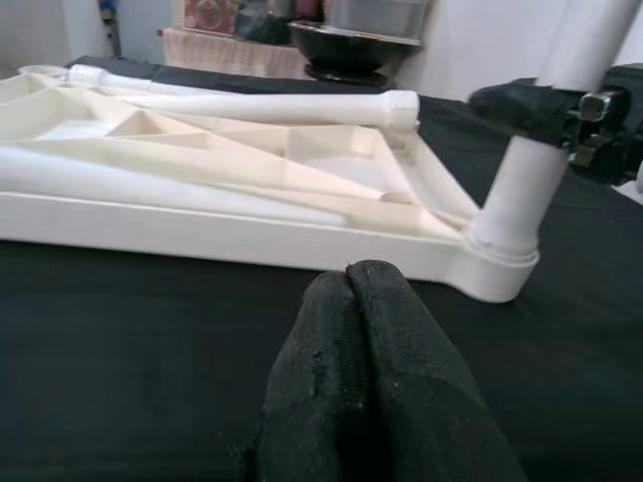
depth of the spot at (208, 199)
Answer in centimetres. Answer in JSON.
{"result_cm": 23.7}

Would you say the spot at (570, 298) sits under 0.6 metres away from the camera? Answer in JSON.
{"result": true}

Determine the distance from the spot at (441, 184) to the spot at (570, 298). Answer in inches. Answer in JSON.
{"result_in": 5.3}

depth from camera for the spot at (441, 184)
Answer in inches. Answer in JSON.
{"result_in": 14.0}

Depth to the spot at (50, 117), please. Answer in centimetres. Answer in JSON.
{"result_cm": 37.7}

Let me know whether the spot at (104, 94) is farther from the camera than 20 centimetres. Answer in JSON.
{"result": true}

